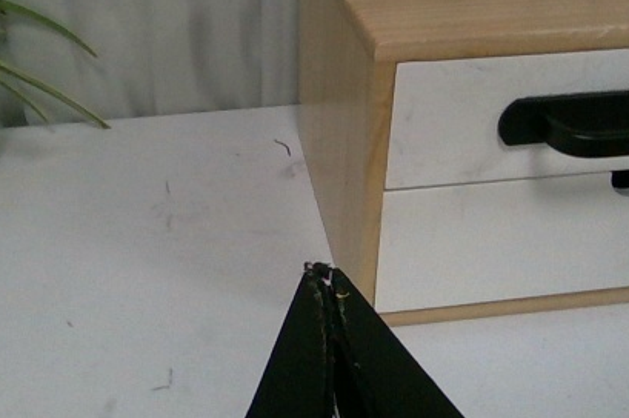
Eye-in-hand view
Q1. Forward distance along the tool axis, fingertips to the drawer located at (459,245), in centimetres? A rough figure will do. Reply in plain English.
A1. The remaining forward travel before the fingers are even with the drawer located at (459,245) is 22 centimetres.

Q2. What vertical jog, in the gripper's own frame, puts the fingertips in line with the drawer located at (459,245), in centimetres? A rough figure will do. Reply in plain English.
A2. The TCP, moving up or down in the gripper frame to center on the drawer located at (459,245), needs to go 18 centimetres down.

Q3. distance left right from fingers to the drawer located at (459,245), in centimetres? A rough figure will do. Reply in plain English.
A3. Seen from the wrist camera, the drawer located at (459,245) is offset from the fingertips by 12 centimetres to the right.

